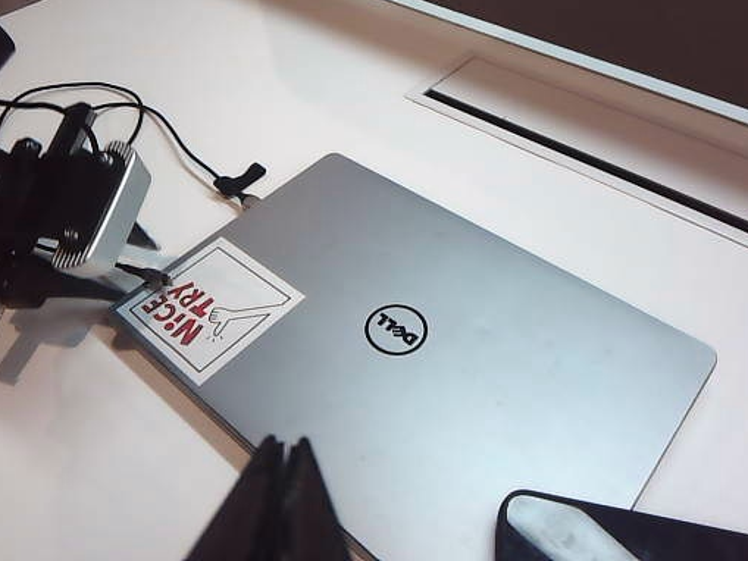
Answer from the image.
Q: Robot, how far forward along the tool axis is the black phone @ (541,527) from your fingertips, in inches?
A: About 6 in along the axis.
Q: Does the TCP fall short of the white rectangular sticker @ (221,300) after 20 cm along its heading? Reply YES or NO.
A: YES
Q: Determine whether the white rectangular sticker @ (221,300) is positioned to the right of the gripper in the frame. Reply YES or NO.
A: NO
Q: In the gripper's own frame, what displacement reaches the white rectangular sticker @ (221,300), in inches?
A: You'd move 3 in to the left, 8 in down and 11 in forward.
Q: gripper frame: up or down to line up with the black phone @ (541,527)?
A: For pointing at the black phone @ (541,527), the required vertical shift in gripper coordinates is down.
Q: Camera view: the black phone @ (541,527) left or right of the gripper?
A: My answer: right.
